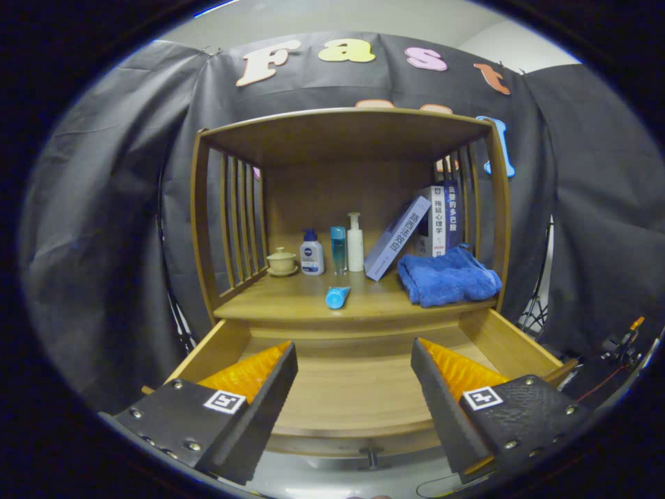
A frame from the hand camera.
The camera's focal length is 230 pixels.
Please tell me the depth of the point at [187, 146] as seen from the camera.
64.7 cm.
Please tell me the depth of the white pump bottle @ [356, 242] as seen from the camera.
64.2 cm.
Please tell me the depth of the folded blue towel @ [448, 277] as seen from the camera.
35.4 cm.
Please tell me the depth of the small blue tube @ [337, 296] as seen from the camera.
39.7 cm.
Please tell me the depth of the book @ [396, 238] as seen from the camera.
51.7 cm.
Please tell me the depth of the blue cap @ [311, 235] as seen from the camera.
63.8 cm.
